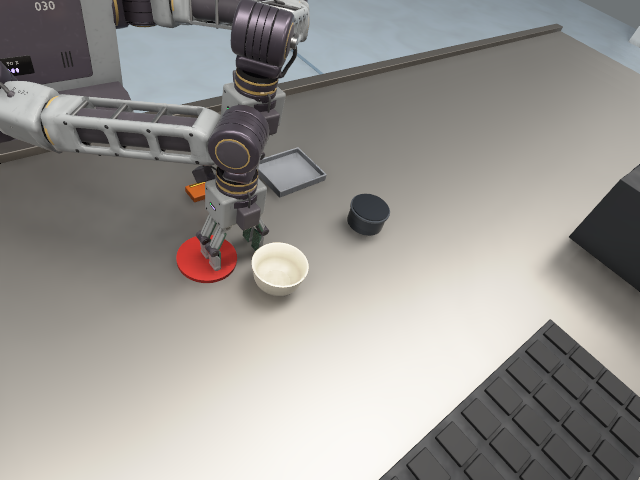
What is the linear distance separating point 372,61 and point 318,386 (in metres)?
2.983

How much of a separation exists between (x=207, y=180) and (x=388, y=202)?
43.7cm

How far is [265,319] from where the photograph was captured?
29.22 inches

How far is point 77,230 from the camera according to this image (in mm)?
786

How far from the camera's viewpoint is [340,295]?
2.644 ft

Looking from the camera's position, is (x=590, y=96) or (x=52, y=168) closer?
(x=52, y=168)

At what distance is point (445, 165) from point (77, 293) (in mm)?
871

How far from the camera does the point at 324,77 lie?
4.212 ft

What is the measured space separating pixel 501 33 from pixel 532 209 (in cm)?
374.9

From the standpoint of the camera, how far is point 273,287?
727 millimetres

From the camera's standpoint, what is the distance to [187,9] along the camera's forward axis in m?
0.990

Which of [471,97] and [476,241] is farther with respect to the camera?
[471,97]

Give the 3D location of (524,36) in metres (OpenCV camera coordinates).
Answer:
(0.846, -0.842, 1.862)

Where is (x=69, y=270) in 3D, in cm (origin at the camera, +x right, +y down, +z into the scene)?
(-40.6, 4.9, 73.0)

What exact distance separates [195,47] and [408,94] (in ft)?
6.548

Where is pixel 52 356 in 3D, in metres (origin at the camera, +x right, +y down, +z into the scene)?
(-0.377, 0.164, 0.634)

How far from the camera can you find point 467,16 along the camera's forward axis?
427.8 centimetres

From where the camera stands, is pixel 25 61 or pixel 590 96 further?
pixel 590 96

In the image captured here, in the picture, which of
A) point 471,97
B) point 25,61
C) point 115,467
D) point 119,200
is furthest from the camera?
point 471,97

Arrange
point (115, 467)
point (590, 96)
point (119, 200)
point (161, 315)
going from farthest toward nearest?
point (590, 96) > point (119, 200) > point (161, 315) > point (115, 467)

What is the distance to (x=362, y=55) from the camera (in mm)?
3264

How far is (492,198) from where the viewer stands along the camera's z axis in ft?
3.583

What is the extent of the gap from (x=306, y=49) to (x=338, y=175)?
95.66 inches
